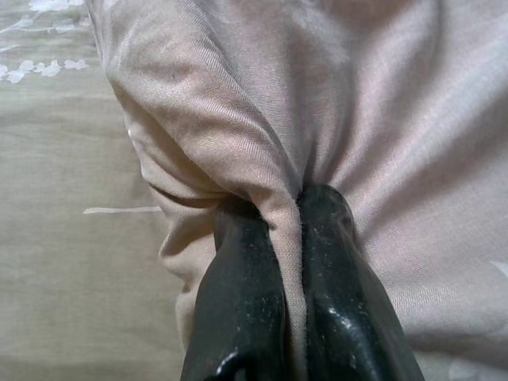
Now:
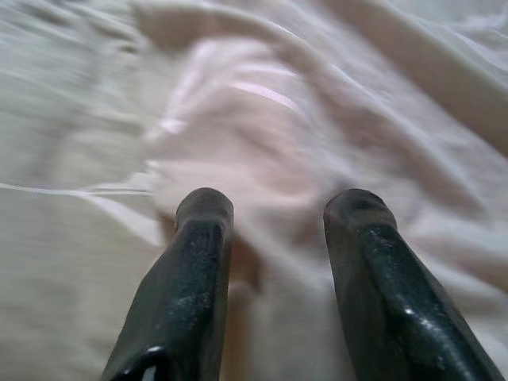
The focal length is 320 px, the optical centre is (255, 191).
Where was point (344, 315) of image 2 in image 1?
on the gripper
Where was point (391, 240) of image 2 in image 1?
on the gripper
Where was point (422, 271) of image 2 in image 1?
on the gripper
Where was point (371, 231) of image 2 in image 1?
on the gripper
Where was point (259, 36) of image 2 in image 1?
out of view
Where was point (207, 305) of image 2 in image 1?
on the gripper
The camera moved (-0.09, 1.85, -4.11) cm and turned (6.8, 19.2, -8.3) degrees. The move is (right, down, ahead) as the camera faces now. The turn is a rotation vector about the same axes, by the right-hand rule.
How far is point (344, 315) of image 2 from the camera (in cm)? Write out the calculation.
Same point in image 1: it moves with the camera, so can't triangulate
Estimated depth ≈ 7.7 cm
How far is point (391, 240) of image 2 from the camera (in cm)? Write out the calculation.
Same point in image 1: it moves with the camera, so can't triangulate
Estimated depth ≈ 6.6 cm
